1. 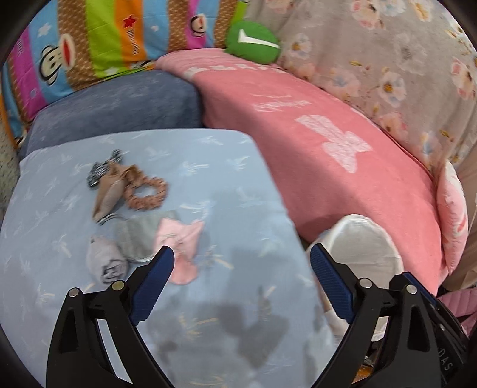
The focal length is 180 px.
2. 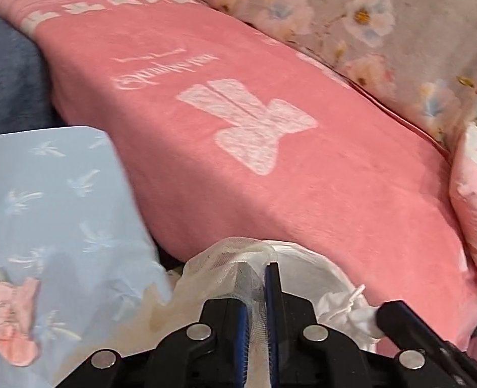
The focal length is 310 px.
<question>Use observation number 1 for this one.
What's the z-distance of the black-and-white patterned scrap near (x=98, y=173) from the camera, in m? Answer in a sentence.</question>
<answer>The black-and-white patterned scrap near (x=98, y=173) has a depth from the camera of 0.244 m.</answer>
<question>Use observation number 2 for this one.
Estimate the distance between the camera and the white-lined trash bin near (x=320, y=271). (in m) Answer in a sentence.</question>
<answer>From the lens, the white-lined trash bin near (x=320, y=271) is about 0.443 m away.</answer>
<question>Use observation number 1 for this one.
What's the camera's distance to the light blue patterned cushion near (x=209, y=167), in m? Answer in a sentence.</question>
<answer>From the lens, the light blue patterned cushion near (x=209, y=167) is about 0.342 m away.</answer>
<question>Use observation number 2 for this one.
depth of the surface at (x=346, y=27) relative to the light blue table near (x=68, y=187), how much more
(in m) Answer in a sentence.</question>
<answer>The depth gap between the light blue table near (x=68, y=187) and the farther surface at (x=346, y=27) is 0.445 m.</answer>
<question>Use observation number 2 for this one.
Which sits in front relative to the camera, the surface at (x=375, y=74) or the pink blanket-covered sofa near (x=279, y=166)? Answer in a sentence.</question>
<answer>In the depth comparison of the surface at (x=375, y=74) and the pink blanket-covered sofa near (x=279, y=166), the closer one is the pink blanket-covered sofa near (x=279, y=166).</answer>
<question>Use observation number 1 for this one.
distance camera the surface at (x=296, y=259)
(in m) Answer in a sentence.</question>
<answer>Seen from the camera, the surface at (x=296, y=259) lies at a depth of 0.265 m.</answer>
